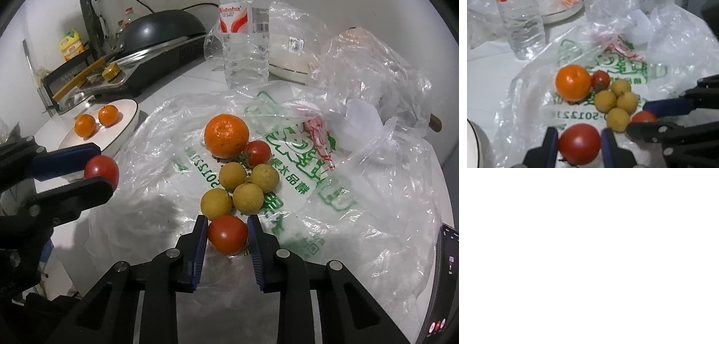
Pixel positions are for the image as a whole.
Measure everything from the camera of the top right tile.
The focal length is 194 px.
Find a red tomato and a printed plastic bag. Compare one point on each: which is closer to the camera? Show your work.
Red tomato: at (580, 144), depth ~ 11.4 cm
Printed plastic bag: at (658, 78), depth ~ 25.9 cm
Compare the depths: 11.4 < 25.9
Closer: red tomato
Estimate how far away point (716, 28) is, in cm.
6.7
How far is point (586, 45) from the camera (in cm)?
27.7
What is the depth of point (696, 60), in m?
0.249
